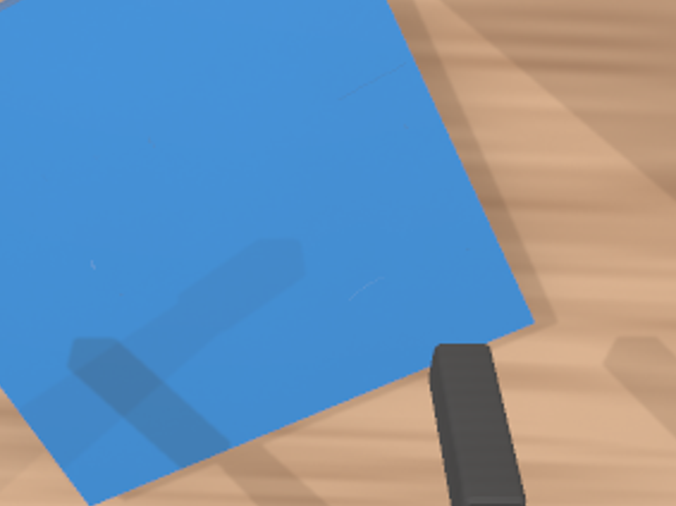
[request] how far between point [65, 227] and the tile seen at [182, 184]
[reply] 1.9cm
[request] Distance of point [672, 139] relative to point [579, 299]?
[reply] 3.0cm
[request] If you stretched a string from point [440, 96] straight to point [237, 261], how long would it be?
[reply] 3.9cm
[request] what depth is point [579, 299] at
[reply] 18.7cm
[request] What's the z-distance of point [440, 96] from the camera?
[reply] 16.8cm
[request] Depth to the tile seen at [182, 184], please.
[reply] 16.3cm
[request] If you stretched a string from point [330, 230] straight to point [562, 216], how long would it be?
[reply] 3.8cm
